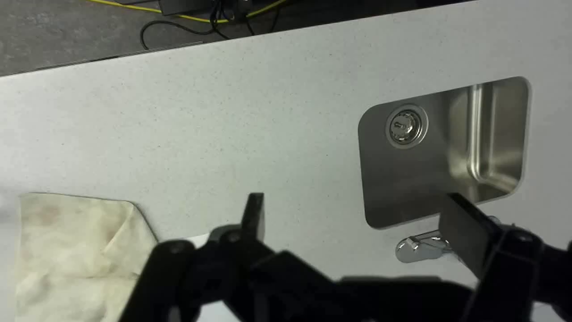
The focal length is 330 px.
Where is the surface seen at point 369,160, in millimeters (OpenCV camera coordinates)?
(199, -2, 797)

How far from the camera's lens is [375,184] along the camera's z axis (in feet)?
2.674

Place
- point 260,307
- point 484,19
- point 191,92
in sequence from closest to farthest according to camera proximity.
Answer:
point 260,307, point 191,92, point 484,19

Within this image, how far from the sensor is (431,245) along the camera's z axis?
71.4 centimetres

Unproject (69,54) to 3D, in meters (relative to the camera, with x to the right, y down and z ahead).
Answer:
(-0.847, -0.417, 1.278)

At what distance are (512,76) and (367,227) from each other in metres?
0.413

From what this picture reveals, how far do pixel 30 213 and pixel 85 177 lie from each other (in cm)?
10.6

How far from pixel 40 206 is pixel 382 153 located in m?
0.696

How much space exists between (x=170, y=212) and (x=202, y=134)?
0.158 m

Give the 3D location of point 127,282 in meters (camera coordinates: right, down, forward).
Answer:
(-0.298, 0.226, 0.611)

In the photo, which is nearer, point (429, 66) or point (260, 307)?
point (260, 307)

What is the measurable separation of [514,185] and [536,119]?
15.8 centimetres

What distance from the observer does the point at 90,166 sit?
1.779 ft

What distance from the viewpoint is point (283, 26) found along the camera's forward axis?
1.362m

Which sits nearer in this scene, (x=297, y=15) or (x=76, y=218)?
(x=76, y=218)

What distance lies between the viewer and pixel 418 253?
0.717 metres

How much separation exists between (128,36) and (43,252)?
1.003 metres

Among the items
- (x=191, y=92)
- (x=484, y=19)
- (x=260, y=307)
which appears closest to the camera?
(x=260, y=307)

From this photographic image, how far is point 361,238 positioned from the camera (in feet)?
2.259

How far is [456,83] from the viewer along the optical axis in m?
0.621

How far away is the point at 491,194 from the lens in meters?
0.756

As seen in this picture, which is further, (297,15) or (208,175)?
(297,15)

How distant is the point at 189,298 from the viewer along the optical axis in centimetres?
10.8
